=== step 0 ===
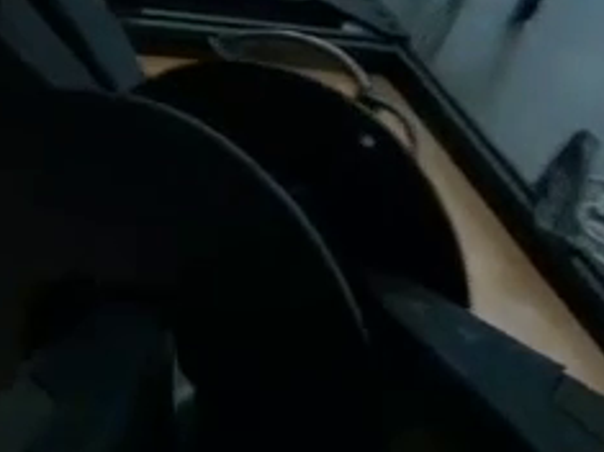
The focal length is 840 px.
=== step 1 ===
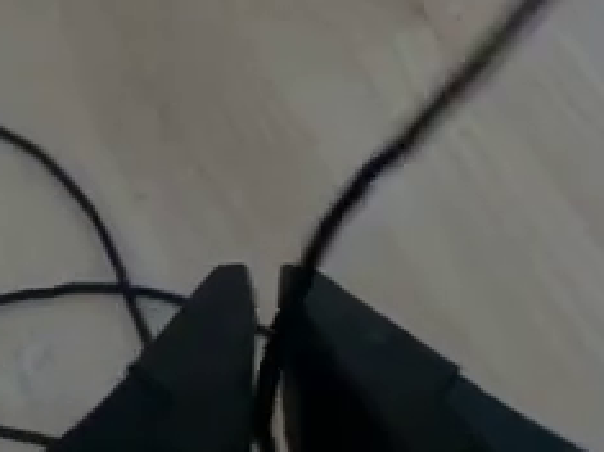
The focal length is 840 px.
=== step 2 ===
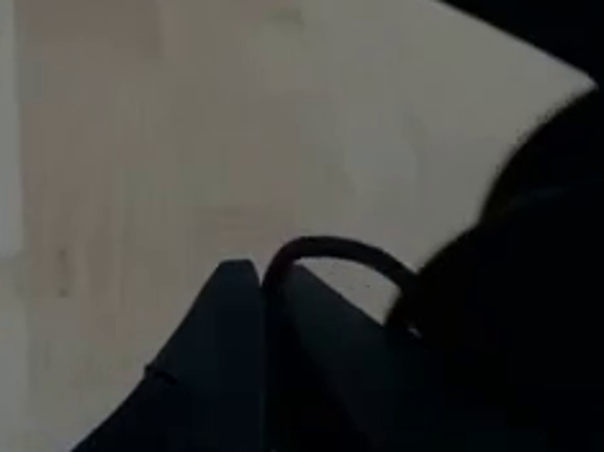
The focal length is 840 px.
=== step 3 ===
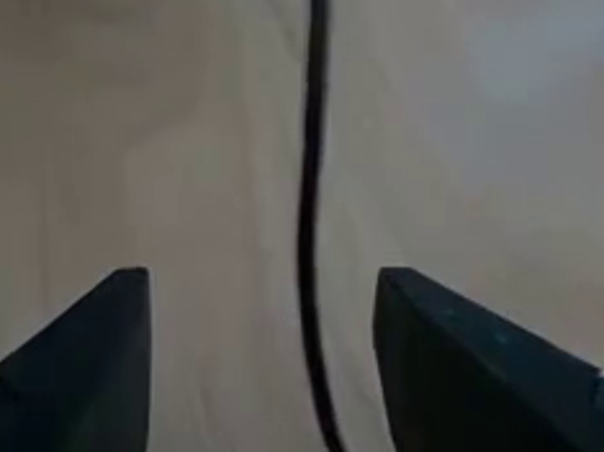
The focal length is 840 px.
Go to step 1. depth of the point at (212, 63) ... 20.4 cm.
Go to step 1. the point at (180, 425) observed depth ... 6.5 cm.
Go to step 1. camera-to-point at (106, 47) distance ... 20.1 cm.
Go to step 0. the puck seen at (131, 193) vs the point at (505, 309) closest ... The puck seen at (131, 193).
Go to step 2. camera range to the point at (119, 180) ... 22.0 cm.
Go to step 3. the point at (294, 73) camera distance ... 17.2 cm.
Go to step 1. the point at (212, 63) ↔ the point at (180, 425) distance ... 15.0 cm.
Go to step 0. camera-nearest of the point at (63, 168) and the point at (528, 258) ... The point at (63, 168).
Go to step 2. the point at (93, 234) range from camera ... 21.1 cm.
